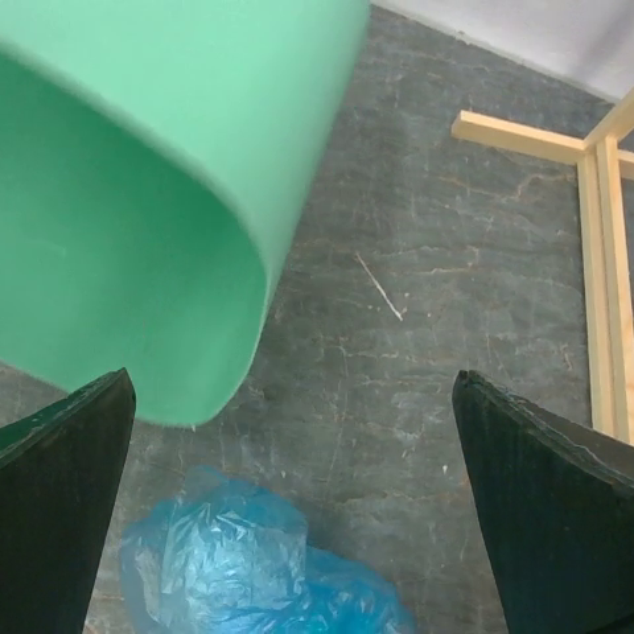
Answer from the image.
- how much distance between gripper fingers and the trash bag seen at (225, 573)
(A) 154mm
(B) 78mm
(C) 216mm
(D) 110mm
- A
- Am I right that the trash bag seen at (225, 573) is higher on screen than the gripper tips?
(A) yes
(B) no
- B
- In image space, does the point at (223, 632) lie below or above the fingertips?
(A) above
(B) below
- B
